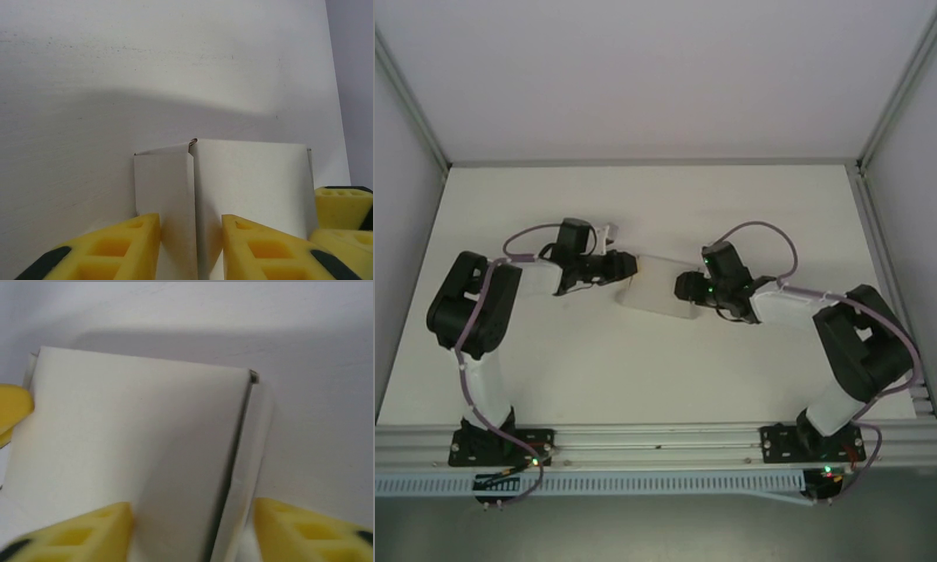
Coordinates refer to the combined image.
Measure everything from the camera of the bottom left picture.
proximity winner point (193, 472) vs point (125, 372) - point (193, 472)
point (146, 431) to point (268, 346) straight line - 2.9 inches
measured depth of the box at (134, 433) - 3.9 inches
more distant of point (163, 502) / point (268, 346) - point (268, 346)
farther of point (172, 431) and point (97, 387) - point (97, 387)
